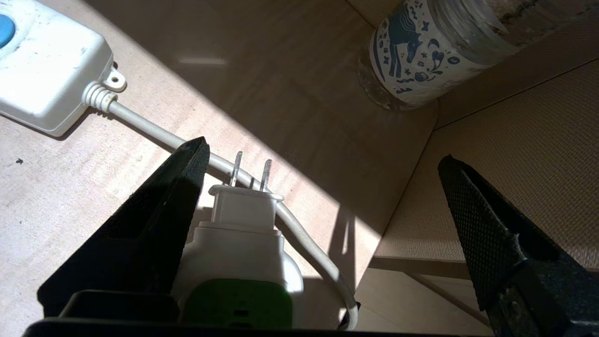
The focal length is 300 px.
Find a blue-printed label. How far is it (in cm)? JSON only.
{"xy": [419, 64], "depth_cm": 19.5}
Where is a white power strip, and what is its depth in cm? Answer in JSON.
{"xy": [54, 54], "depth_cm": 14.0}
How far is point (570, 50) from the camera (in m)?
0.173
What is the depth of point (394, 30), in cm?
20.1
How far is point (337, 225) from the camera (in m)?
0.212
